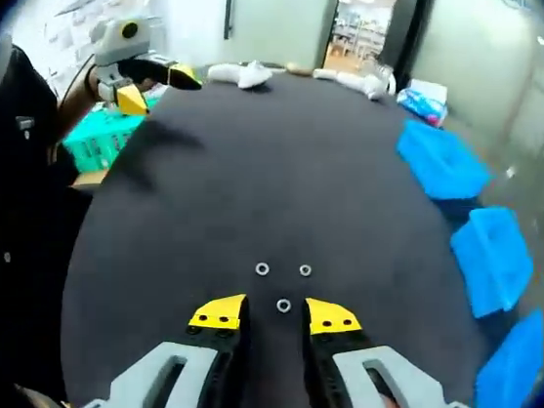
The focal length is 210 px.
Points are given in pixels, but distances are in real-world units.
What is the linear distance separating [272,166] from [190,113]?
0.17 metres

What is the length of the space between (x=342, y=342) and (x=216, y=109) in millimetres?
322

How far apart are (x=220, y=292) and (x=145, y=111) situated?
0.17m

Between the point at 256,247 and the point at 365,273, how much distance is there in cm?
9.3

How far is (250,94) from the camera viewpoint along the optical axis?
0.34m

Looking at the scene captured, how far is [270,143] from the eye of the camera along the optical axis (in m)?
0.24

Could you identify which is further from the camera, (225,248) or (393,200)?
(393,200)

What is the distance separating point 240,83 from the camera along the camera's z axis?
1.126 ft

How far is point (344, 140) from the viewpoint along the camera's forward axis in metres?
0.27

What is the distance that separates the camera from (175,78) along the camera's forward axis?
0.20 metres

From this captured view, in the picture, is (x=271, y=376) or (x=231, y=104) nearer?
(x=271, y=376)

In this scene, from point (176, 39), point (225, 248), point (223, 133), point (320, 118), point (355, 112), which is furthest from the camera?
point (176, 39)

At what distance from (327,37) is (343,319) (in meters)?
1.71

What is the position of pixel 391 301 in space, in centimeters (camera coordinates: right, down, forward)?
(9.8, 8.1, 13.7)

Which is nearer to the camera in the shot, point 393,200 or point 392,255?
point 392,255

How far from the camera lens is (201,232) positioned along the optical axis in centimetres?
16.2

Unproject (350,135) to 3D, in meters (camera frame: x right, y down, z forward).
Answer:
(0.117, -0.103, 0.282)

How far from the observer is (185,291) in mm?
131

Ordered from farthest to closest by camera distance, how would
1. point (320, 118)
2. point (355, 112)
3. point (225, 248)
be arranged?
point (355, 112), point (320, 118), point (225, 248)

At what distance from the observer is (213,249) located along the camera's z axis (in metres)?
0.15

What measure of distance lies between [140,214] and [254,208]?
0.357ft

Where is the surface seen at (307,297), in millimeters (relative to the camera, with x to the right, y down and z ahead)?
(25, 68, 139)

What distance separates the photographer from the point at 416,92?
0.39 m
